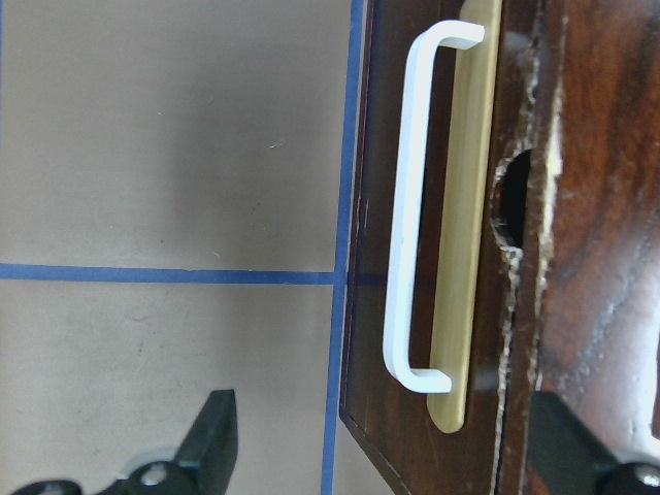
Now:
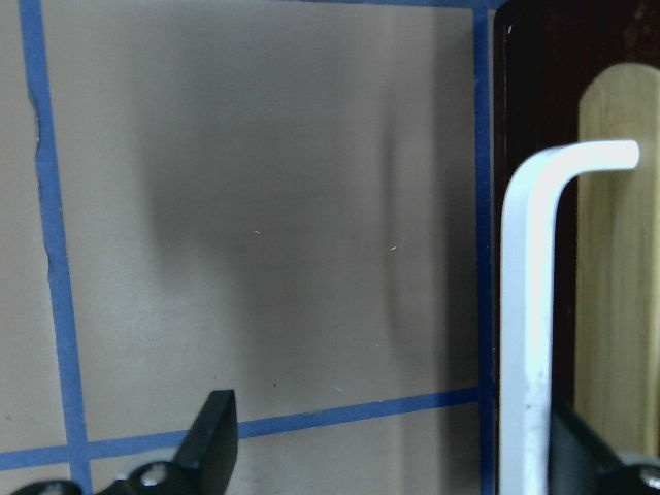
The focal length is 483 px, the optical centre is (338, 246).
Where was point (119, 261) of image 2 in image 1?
[43, 116]
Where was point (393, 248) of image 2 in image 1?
[273, 146]
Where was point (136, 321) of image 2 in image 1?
[51, 167]
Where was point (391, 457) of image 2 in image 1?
[255, 319]
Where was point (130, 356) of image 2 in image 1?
[42, 195]
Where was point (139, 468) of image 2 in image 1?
on the gripper
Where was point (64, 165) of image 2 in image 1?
[8, 31]
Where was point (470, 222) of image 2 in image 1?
[338, 136]
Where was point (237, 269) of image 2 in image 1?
[141, 140]
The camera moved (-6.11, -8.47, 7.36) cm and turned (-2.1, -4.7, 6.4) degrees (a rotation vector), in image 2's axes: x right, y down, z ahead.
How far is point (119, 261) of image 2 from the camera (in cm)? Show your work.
In image 1: (43, 116)
Lens distortion: small
Without the rotation = (43, 116) rotated by (2.1, 4.7, -6.4) degrees = (80, 134)
Disparity in y = 134 - 261 = -127 px
Pixels from centre = 134 - 246 = -112 px
Depth = (focal length · move down - pixels from centre · move ahead) / disparity = (483 · (-8.47) - (-112) · 7.36) / (-127) = (-4091.01 - (-824.32)) / (-127) = -3266.69 / (-127) = 25.7 cm
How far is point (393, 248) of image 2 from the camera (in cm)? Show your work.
In image 1: (273, 146)
Lens distortion: small
Without the rotation = (273, 146) rotated by (2.1, 4.7, -6.4) degrees = (301, 134)
Disparity in y = 134 - 248 = -114 px
Pixels from centre = 134 - 246 = -112 px
Depth = (focal length · move down - pixels from centre · move ahead) / disparity = (483 · (-8.47) - (-112) · 7.36) / (-114) = (-4091.01 - (-824.32)) / (-114) = -3266.69 / (-114) = 28.7 cm
